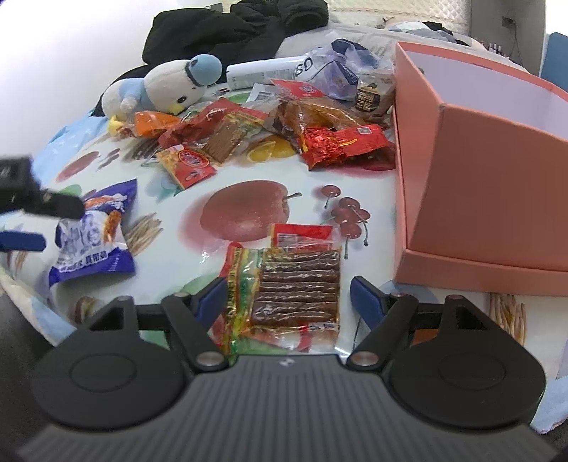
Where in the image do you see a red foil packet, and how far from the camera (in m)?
(340, 145), 0.275 m

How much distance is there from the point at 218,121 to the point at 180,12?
0.551 m

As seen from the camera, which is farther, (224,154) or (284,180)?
(224,154)

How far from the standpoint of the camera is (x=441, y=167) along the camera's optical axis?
0.103m

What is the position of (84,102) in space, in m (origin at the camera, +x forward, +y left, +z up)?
(1.018, 1.126, 0.656)

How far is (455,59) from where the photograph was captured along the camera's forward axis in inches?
11.30

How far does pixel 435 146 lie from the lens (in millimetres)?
98

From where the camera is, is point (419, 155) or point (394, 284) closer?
point (419, 155)

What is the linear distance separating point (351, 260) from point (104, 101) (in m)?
0.544

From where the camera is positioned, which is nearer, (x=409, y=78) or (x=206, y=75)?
(x=409, y=78)

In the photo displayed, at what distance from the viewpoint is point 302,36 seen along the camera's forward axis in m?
0.589

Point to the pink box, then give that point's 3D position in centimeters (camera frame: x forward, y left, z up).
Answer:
(489, 198), at (10.0, -9.8, 1.1)

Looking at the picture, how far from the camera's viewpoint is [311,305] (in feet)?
0.455

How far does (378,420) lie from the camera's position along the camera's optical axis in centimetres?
3.7

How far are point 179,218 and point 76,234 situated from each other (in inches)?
4.24

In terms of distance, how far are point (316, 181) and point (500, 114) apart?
14.24 inches

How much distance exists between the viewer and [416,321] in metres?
0.082

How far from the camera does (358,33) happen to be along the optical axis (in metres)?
0.596

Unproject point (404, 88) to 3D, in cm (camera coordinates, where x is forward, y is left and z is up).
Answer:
(20.6, -10.8, 12.3)
